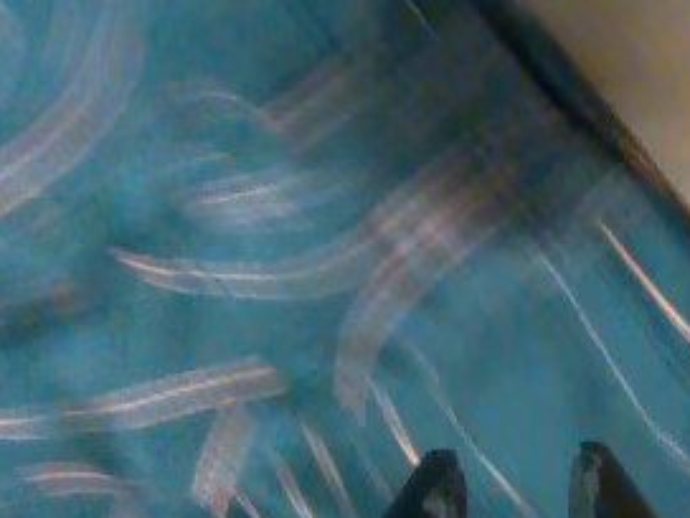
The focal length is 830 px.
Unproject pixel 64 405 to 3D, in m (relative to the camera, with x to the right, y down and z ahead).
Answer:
(-0.058, 0.031, 0.194)

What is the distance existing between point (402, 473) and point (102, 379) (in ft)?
0.221

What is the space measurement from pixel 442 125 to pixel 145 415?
0.089 metres

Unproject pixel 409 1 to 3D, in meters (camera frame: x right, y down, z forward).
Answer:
(0.012, -0.048, 0.153)

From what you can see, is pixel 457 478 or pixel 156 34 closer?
pixel 457 478

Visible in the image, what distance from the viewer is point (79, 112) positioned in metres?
0.180

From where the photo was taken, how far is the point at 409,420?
0.168 m

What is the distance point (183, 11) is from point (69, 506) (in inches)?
4.34

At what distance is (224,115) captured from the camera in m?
0.170

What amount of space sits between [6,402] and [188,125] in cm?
7.6

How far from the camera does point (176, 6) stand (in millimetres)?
169

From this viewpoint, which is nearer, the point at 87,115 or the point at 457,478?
the point at 457,478

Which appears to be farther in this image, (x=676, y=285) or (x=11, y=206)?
(x=11, y=206)

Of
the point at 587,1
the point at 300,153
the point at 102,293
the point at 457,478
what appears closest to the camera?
the point at 457,478

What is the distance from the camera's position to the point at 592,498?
7.6 cm

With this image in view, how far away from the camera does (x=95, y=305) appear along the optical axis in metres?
0.187

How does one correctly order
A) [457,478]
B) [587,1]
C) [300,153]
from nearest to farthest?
[457,478]
[587,1]
[300,153]

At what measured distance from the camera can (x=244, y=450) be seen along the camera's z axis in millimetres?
182

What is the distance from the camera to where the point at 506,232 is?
0.154 m

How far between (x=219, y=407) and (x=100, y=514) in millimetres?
39

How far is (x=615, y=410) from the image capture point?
0.502 ft

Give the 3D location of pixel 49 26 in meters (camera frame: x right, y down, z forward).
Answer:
(-0.059, -0.048, 0.179)
